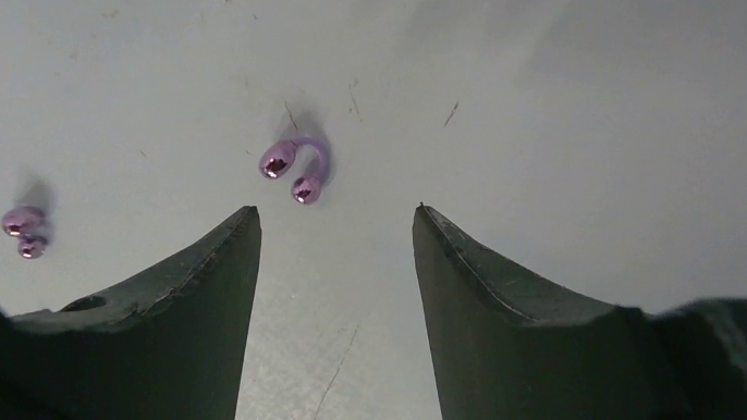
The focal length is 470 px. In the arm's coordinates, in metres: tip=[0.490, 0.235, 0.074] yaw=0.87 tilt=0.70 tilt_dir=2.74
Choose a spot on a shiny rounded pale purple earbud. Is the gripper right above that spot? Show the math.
Shiny rounded pale purple earbud: pixel (24, 219)
Where the gripper would land: (368, 174)
Error right in the picture ~ -0.181 m
Error up in the picture ~ -0.034 m
Picture right, in the arm's axes = (cos(yaw), sin(yaw)) = (cos(0.87), sin(0.87)) = (0.645, 0.764)
Picture up, in the arm's axes = (-sin(yaw), cos(yaw)) = (-0.764, 0.645)
Move = error right * picture right + error up * picture up = -0.181 * (0.645, 0.764) + (-0.034) * (-0.764, 0.645) = (-0.091, -0.160) m
New position = tip + move = (0.490, 0.235) + (-0.091, -0.160) = (0.399, 0.075) m
Distance to move = sqrt((-0.091)**2 + (-0.160)**2) = 0.184 m
Lined up (within 0.02 m)? 0.184 >= 0.02, so no
